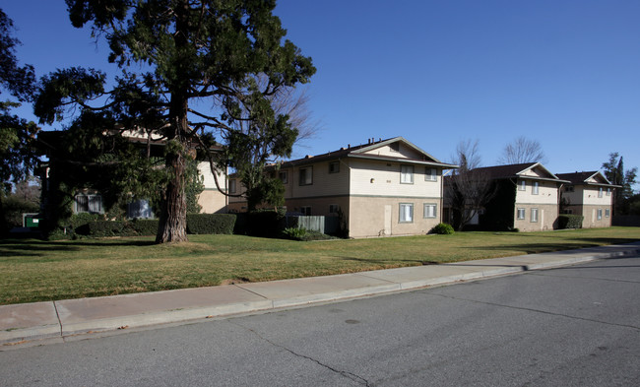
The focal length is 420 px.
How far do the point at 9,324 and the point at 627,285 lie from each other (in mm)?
12926

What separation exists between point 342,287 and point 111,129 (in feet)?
36.7

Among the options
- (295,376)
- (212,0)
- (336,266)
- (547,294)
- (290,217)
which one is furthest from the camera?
(290,217)

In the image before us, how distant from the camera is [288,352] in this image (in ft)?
17.5

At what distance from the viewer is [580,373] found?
4.58 meters

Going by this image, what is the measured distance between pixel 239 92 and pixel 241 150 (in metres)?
2.46

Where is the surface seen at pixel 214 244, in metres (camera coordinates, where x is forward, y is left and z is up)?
(18.61, 4.71, -2.28)

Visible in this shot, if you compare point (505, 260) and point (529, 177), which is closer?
point (505, 260)

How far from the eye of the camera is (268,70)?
15719 millimetres

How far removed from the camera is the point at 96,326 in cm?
622

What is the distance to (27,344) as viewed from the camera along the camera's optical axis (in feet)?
18.4

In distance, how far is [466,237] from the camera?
28.5 m

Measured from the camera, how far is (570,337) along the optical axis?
5984mm

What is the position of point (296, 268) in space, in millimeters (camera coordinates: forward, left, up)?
(11766, 650, -2103)

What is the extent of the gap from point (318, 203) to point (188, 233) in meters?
9.10

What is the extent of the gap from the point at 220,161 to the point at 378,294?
1078 centimetres

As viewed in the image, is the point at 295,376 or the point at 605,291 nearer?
the point at 295,376

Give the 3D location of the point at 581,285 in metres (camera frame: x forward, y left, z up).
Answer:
(10.49, -6.55, -2.30)

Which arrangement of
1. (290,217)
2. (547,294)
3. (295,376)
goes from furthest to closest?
(290,217) → (547,294) → (295,376)

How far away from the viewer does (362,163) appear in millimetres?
27234

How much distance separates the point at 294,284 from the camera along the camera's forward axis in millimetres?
9711

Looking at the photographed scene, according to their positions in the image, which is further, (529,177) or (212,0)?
(529,177)

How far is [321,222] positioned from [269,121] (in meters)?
12.0
